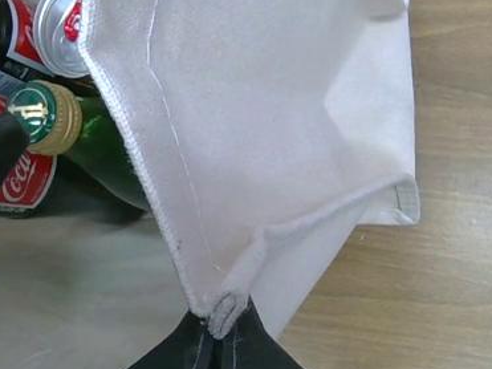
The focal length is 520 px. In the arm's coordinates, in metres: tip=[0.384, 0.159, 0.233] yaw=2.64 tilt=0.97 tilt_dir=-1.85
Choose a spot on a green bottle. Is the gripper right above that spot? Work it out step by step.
Green bottle: pixel (66, 125)
Where the gripper would land: (336, 277)
Gap right in the image ≈ -0.078 m
Gap up in the image ≈ 0.066 m
Image right, in the arm's axes = (cos(yaw), sin(yaw)) = (cos(2.64), sin(2.64)) = (-0.877, 0.481)
Image up, in the arm's axes = (-sin(yaw), cos(yaw)) = (-0.481, -0.877)
Move = gap right × image right + gap up × image up = -0.078 × (-0.877, 0.481) + 0.066 × (-0.481, -0.877) = (0.037, -0.095) m
Goal = tip + move = (0.384, 0.159) + (0.037, -0.095) = (0.421, 0.064) m
Distance to move = √(0.037² + (-0.095)²) = 0.102 m
Lined up (within 0.02 m)? 0.102 ≥ 0.02, so no
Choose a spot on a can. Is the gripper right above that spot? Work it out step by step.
Can: pixel (61, 5)
Where the gripper would land: (336, 277)
Gap right in the image ≈ -0.113 m
Gap up in the image ≈ 0.140 m
Image right, in the arm's axes = (cos(yaw), sin(yaw)) = (cos(2.64), sin(2.64)) = (-0.877, 0.481)
Image up, in the arm's axes = (-sin(yaw), cos(yaw)) = (-0.481, -0.877)
Move = gap right × image right + gap up × image up = -0.113 × (-0.877, 0.481) + 0.140 × (-0.481, -0.877) = (0.032, -0.177) m
Goal = tip + move = (0.384, 0.159) + (0.032, -0.177) = (0.416, -0.018) m
Distance to move = √(0.032² + (-0.177)²) = 0.180 m
Lined up (within 0.02 m)? 0.180 ≥ 0.02, so no
